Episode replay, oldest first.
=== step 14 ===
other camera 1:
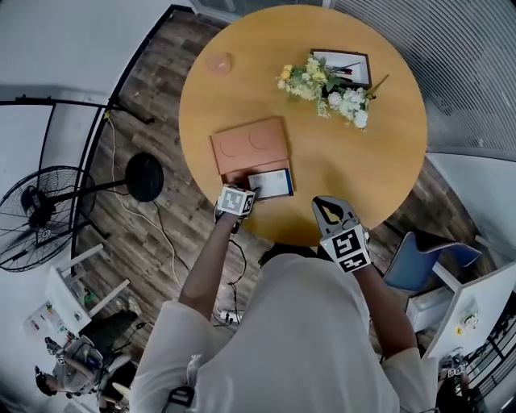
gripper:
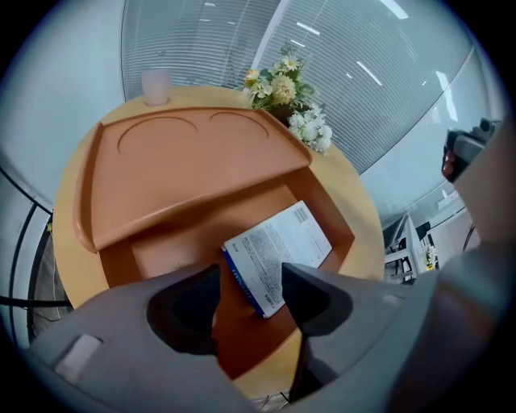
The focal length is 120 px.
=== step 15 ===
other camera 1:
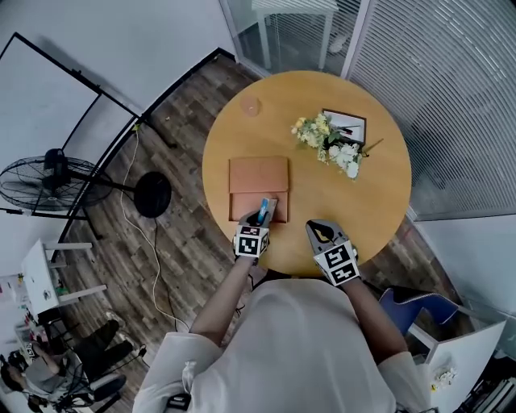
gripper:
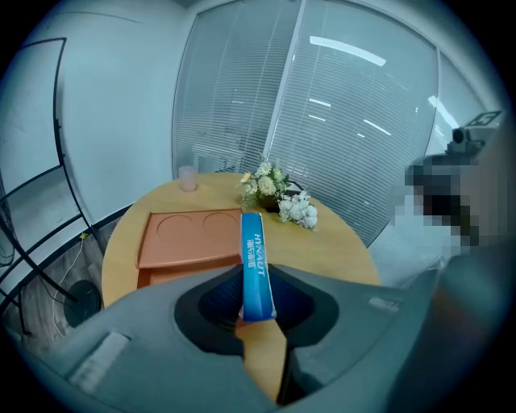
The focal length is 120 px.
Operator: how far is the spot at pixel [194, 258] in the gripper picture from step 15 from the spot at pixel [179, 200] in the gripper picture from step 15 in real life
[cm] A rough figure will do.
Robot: 31 centimeters
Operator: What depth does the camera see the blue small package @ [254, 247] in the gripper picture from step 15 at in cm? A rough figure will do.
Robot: 10 centimeters
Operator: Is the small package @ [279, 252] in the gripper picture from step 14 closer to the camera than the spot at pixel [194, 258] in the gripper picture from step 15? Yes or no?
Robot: yes
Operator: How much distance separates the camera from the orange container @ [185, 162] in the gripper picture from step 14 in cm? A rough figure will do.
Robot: 9 centimeters
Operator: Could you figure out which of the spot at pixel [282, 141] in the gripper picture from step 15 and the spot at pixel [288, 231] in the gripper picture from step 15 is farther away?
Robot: the spot at pixel [282, 141] in the gripper picture from step 15
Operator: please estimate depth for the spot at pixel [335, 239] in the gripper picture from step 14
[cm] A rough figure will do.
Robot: 17 centimeters
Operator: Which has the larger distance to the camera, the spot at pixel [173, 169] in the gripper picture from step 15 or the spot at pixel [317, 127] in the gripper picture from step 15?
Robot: the spot at pixel [173, 169] in the gripper picture from step 15
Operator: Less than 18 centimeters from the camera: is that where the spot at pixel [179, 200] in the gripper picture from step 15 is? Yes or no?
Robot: no
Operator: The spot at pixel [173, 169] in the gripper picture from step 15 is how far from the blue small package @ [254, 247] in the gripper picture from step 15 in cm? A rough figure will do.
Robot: 168 centimeters
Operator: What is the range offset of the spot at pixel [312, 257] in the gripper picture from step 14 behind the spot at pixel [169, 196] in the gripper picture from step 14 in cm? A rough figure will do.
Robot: 7 centimeters
